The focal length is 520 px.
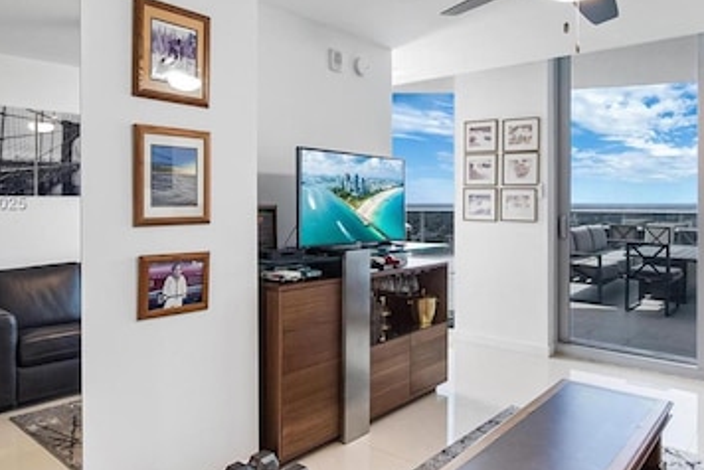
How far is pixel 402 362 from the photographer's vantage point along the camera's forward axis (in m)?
3.53

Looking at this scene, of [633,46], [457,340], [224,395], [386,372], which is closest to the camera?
[224,395]

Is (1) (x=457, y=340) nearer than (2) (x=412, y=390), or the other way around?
(2) (x=412, y=390)

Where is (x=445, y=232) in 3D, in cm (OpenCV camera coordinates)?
(110, -5, 583)

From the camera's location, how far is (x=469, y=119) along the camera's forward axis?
5.01 m

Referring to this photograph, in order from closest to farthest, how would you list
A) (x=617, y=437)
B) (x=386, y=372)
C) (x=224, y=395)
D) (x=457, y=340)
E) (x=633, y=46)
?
(x=617, y=437)
(x=224, y=395)
(x=386, y=372)
(x=633, y=46)
(x=457, y=340)

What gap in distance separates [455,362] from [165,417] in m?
2.69

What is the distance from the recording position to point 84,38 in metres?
2.14

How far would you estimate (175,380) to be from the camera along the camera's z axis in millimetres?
2492

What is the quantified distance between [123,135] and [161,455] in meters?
1.40

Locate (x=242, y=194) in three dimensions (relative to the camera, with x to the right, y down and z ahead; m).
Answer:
(-0.53, -0.21, 2.71)

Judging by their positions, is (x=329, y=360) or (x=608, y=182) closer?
(x=329, y=360)

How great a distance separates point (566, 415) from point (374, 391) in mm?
1347

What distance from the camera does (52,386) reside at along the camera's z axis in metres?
2.08

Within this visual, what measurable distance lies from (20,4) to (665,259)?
4626mm

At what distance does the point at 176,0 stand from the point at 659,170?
375 centimetres

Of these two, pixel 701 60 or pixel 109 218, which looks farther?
pixel 701 60

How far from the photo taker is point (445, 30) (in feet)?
11.6

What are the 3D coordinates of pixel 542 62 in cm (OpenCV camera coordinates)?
(174, -157, 447)

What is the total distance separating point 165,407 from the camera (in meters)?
2.47

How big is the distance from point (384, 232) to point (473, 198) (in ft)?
5.98

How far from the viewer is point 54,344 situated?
2089 mm

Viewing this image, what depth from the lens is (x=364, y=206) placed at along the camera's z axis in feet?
11.0
